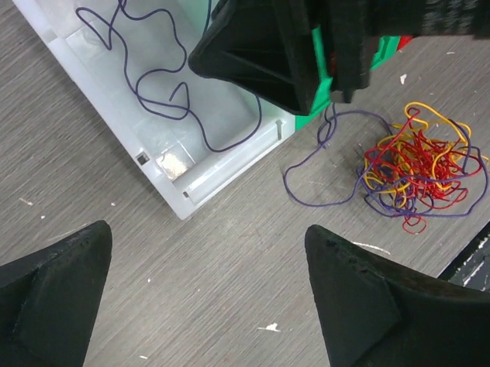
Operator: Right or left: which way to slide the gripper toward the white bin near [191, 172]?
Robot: left
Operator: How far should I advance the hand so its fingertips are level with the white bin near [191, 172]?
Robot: 0.102 m
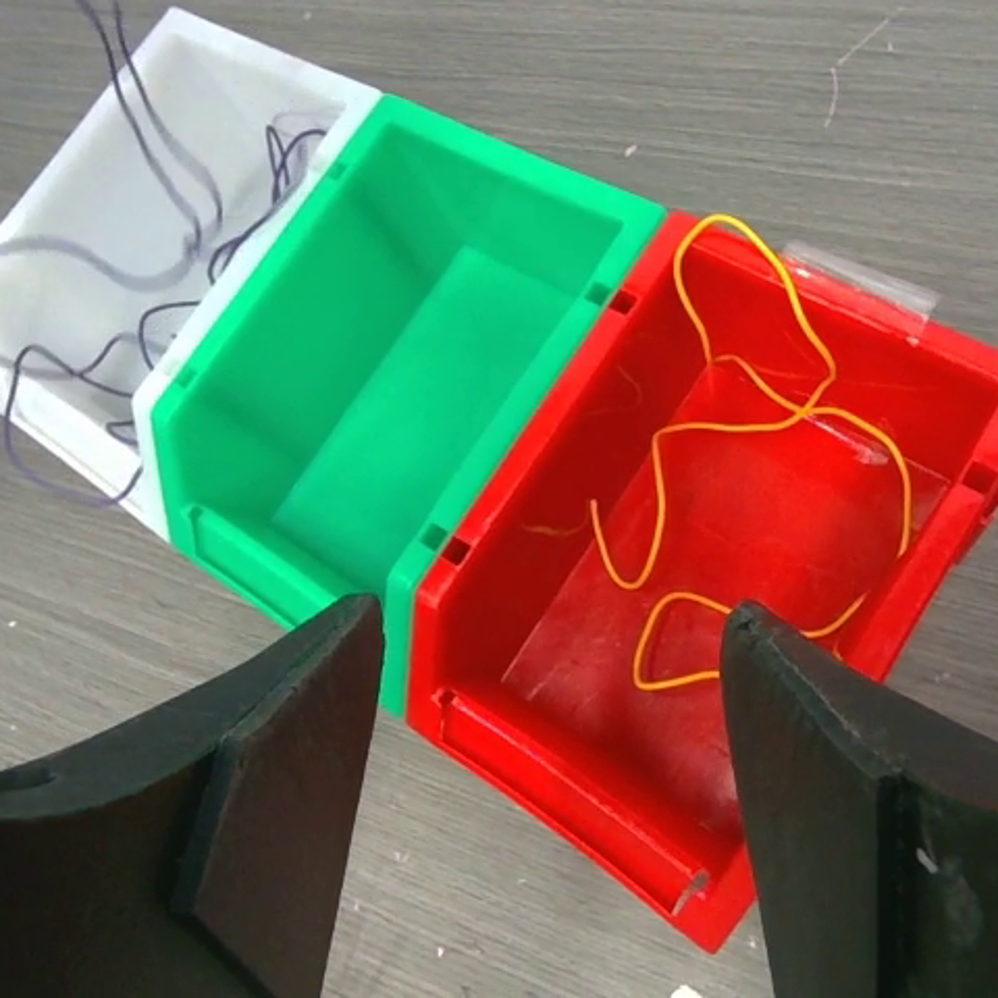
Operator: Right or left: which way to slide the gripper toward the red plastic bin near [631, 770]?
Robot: right
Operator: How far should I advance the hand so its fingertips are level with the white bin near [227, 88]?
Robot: 0.302 m
